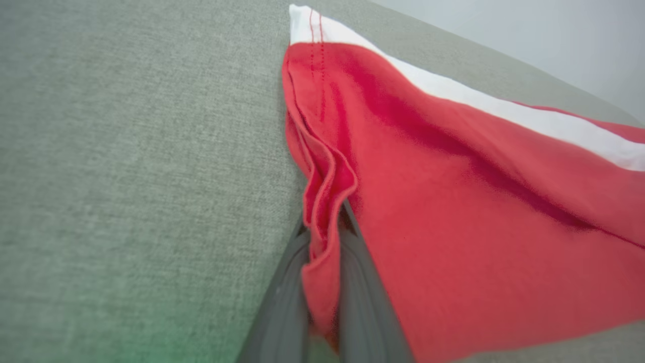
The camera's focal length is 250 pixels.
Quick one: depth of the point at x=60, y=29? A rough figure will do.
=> 11 cm
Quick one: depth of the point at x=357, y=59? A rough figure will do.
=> 12 cm
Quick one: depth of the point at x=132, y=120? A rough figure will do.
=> 10 cm
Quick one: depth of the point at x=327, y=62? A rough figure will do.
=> 12 cm
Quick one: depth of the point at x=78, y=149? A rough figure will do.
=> 9 cm
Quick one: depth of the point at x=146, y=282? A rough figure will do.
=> 8 cm
